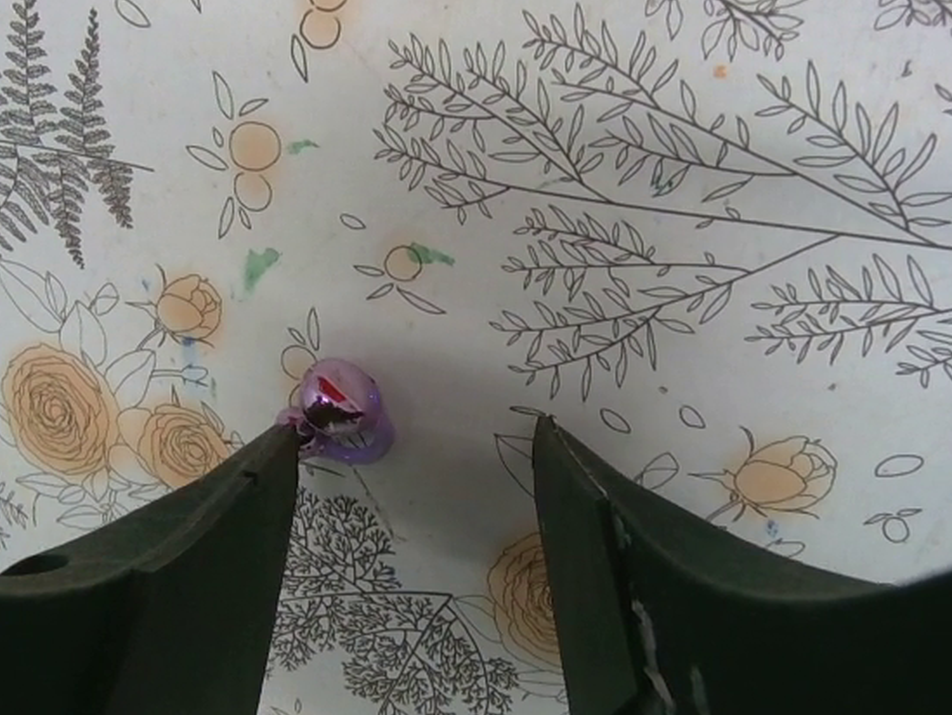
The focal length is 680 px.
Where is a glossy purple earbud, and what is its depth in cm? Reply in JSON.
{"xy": [342, 424], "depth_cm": 15.8}
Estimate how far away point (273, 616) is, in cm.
12.6
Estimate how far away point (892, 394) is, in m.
0.130
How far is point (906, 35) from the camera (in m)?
0.114
